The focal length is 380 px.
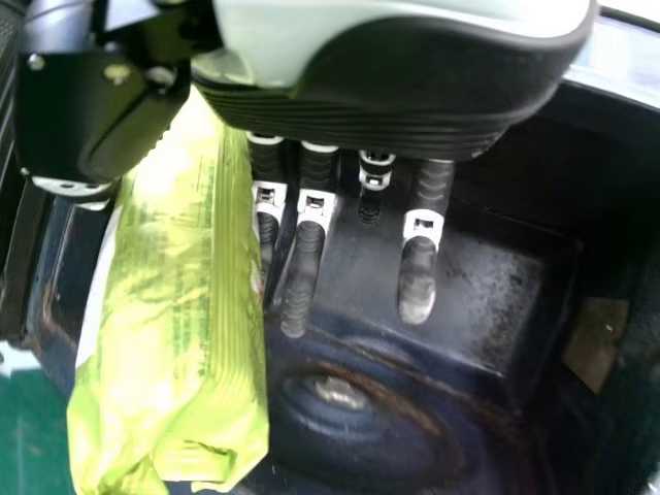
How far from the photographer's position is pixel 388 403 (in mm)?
314

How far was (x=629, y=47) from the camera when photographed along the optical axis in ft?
0.331

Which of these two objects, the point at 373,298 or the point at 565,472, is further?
the point at 373,298

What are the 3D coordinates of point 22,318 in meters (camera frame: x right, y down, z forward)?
(-0.212, 0.048, 0.184)

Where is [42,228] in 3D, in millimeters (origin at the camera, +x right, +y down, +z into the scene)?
(-190, -8, 186)

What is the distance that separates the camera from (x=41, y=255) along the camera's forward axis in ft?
0.620

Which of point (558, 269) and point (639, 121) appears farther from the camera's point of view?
point (558, 269)

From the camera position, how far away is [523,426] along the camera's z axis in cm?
30.5

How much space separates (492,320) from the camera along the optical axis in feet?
1.248

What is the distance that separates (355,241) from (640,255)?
30.9cm

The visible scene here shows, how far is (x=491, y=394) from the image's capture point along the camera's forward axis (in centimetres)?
35.6

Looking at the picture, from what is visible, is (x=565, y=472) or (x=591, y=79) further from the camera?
(x=565, y=472)

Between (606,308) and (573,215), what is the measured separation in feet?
0.315

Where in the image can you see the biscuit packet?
[170,310]

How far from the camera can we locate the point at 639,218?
0.647 ft

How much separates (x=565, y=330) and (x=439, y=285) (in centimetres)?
14.1

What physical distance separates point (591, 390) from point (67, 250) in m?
0.324

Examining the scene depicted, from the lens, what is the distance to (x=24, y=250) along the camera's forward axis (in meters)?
0.177
